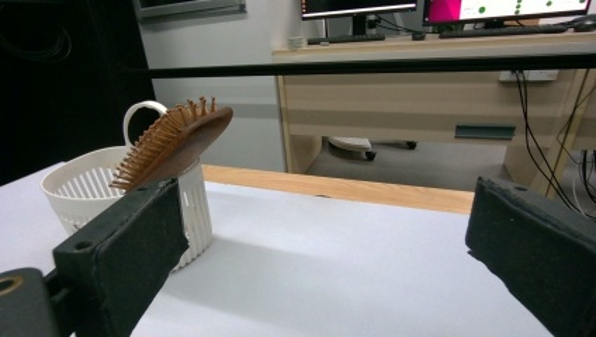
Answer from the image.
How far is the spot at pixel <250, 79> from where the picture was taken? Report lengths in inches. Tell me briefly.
Roughly 59.0 inches from the viewpoint.
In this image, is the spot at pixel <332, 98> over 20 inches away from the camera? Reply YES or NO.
YES.
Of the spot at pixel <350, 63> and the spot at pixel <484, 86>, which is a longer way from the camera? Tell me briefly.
The spot at pixel <484, 86> is farther.
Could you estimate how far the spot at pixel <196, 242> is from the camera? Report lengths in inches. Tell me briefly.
12.6 inches or so.
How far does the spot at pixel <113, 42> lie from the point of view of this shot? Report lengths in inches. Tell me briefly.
Its depth is about 54.5 inches.
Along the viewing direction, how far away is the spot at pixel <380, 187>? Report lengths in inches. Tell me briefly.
About 18.7 inches from the camera.
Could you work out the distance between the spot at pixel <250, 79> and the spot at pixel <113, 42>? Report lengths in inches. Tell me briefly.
Roughly 25.1 inches in a straight line.
